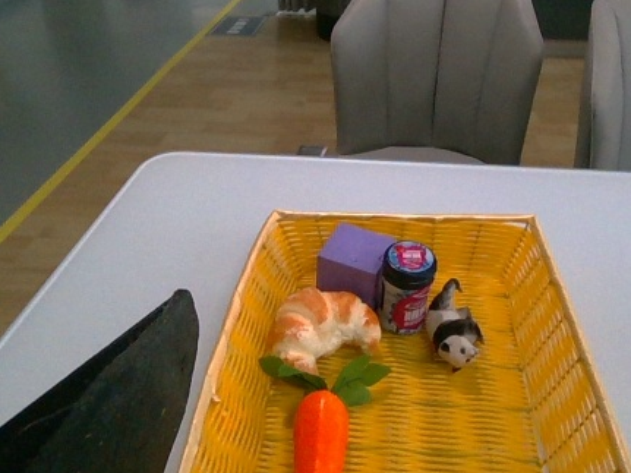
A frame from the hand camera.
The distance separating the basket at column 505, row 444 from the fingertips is 40.0 centimeters.
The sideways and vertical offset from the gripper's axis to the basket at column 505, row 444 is 9.5 centimeters right and 32.4 centimeters down.
